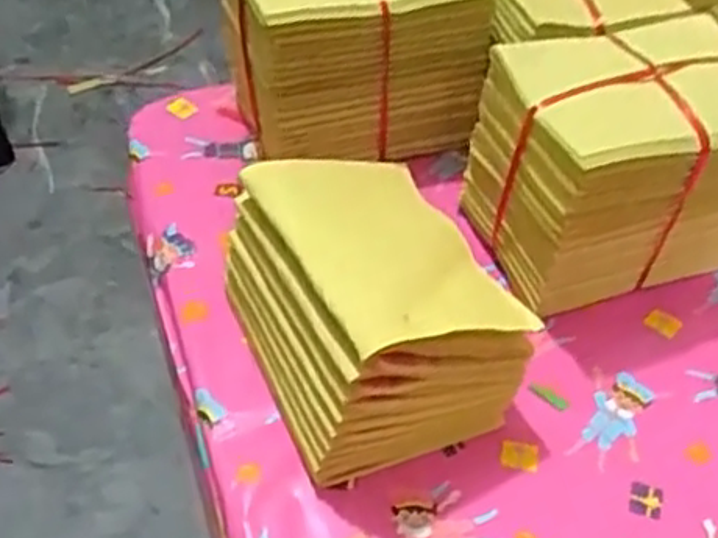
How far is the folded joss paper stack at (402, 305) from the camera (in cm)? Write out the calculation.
Edge pixels: (348, 160), (348, 484)
Actual size: about 18.7 cm
Apparent size = 484 - 160 = 324 px
Focal length: about 920 px
Depth = focal length * actual size / apparent size = 920 * 18.7 / 324 = 53.1 cm
